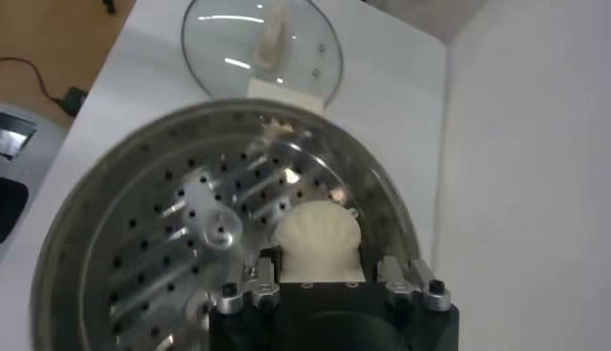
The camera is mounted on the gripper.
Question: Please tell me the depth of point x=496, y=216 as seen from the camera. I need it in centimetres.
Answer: Approx. 47.2 centimetres.

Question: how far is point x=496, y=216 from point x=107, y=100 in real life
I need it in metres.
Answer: Approx. 0.601 metres.

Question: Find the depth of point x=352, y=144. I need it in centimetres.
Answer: Approx. 30.2 centimetres.

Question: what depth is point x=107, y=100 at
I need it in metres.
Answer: Approx. 0.450 metres.

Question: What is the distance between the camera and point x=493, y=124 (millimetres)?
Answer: Approx. 529 millimetres.

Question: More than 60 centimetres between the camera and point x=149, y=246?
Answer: No.

